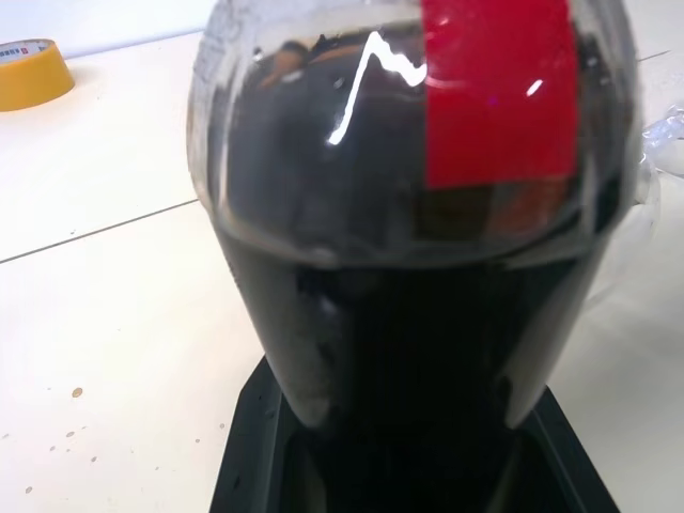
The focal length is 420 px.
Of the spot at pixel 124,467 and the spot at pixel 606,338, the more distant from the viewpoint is the spot at pixel 606,338.
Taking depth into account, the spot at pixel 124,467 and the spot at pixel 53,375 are 57 mm apart.
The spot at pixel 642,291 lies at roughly 176 mm from the camera.
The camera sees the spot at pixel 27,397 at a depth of 162 mm.
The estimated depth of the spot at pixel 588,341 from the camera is 161 mm.
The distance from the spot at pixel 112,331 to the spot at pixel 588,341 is 195 mm.
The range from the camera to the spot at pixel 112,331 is 182 mm.
